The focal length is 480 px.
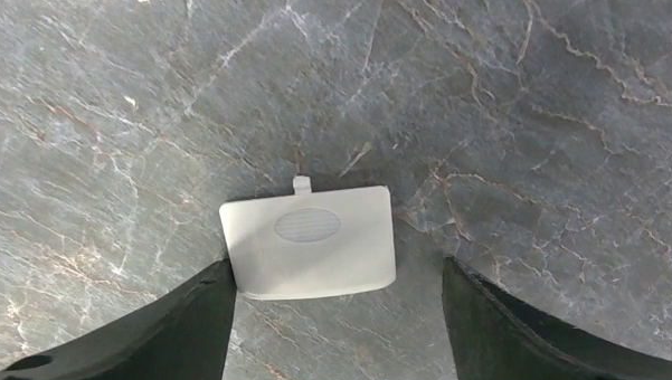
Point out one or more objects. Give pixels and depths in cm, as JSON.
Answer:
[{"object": "cover", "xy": [310, 241], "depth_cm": 14.4}, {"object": "table", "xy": [564, 78], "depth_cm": 12.4}]

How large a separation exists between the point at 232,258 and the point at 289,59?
0.063 metres

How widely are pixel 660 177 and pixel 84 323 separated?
0.187m

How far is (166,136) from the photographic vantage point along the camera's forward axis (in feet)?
0.433

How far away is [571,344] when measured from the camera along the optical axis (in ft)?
0.261

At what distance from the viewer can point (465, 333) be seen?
119 mm

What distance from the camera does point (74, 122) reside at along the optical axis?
0.130m

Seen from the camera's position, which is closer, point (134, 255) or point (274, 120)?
point (274, 120)

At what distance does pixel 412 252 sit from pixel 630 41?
0.080 m

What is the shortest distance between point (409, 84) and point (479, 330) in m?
0.063

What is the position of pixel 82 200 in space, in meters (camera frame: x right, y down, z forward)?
(-0.074, 0.003, 0.141)

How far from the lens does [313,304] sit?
159mm

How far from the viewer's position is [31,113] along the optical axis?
0.424 feet

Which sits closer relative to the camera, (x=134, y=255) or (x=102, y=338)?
(x=102, y=338)

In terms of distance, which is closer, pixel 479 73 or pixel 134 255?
pixel 479 73

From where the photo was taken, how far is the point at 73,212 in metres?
0.143

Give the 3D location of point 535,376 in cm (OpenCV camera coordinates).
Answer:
(3.2, 3.0, 7.6)

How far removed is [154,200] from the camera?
5.55 inches
